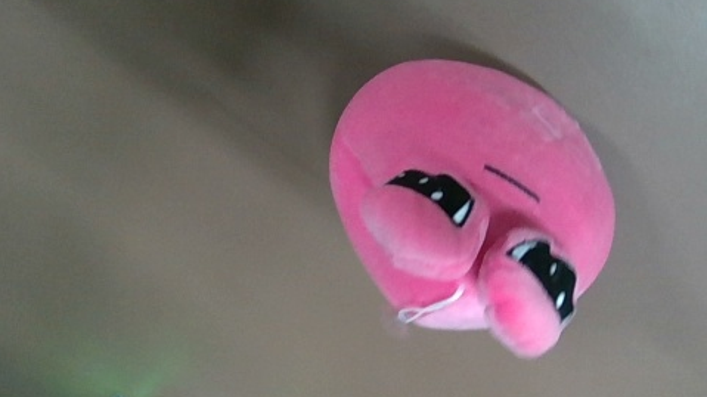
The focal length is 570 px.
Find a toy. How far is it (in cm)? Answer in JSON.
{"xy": [474, 199], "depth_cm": 26.5}
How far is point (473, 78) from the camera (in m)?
0.327
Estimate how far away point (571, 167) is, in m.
0.318
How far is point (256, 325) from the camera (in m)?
0.546
